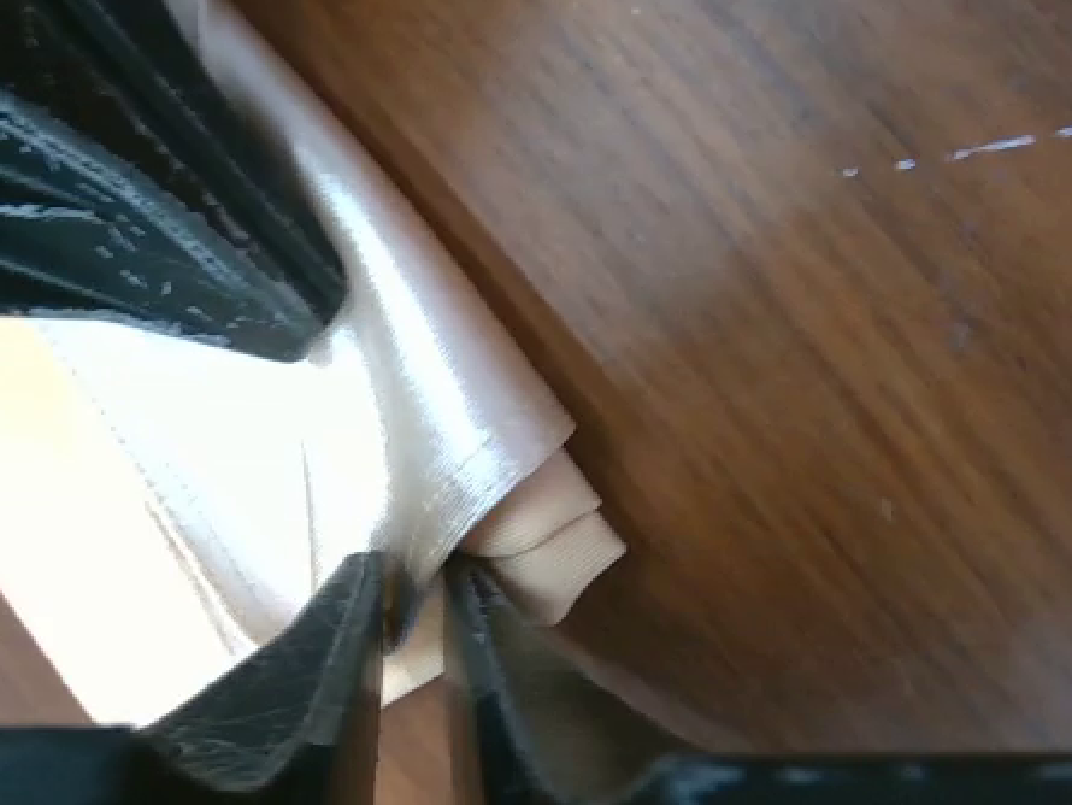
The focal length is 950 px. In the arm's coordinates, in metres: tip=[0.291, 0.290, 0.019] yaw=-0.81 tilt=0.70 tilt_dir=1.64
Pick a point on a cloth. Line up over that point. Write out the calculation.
Cloth: pixel (155, 492)
Where the gripper would land: (439, 548)
Gap right in the picture ≈ -0.060 m
Gap up in the picture ≈ -0.005 m (measured in the arm's xy plane; from this camera angle, the point appears above the landing spot)
Picture right, in the arm's axes = (cos(yaw), sin(yaw)) = (cos(-0.81), sin(-0.81)) = (0.689, -0.724)
Picture up, in the arm's axes = (-sin(yaw), cos(yaw)) = (0.724, 0.689)
Move = gap right × picture right + gap up × picture up = -0.060 × (0.689, -0.724) + (-0.005) × (0.724, 0.689) = (-0.045, 0.040) m
Target = tip + move = (0.291, 0.290) + (-0.045, 0.040) = (0.246, 0.330) m
Distance to move = √((-0.045)² + 0.040²) = 0.060 m
Lined up to begin with (within 0.02 m)? 0.060 ≥ 0.02, so no
